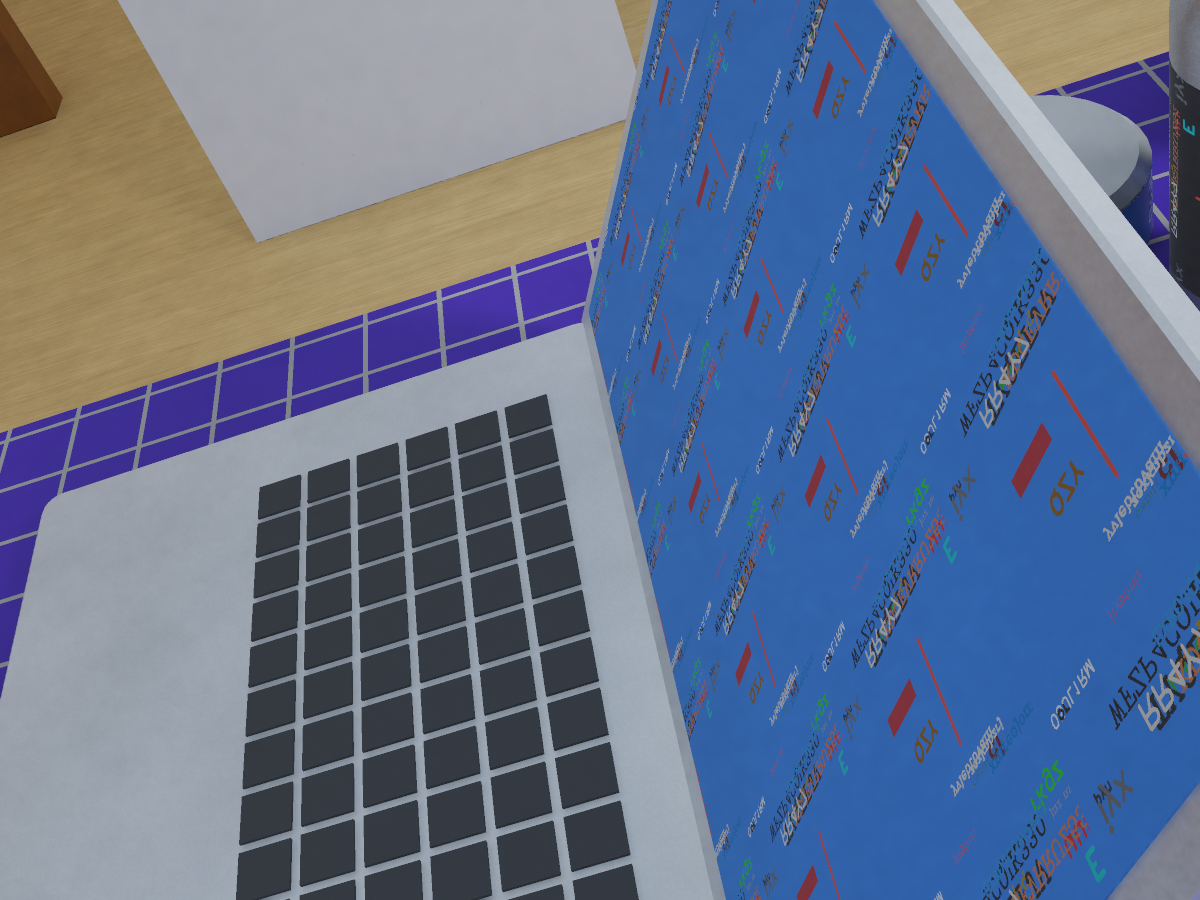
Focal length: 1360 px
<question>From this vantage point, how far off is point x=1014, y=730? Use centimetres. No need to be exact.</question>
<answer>21 cm</answer>
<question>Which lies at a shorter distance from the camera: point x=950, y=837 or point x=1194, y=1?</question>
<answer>point x=950, y=837</answer>
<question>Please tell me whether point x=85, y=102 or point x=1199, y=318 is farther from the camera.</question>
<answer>point x=85, y=102</answer>
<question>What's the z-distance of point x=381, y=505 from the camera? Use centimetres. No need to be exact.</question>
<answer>47 cm</answer>
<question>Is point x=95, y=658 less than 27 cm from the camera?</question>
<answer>no</answer>
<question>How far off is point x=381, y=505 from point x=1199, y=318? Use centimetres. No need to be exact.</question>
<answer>33 cm</answer>
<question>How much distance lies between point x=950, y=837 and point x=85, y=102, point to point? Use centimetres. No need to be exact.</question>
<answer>298 cm</answer>
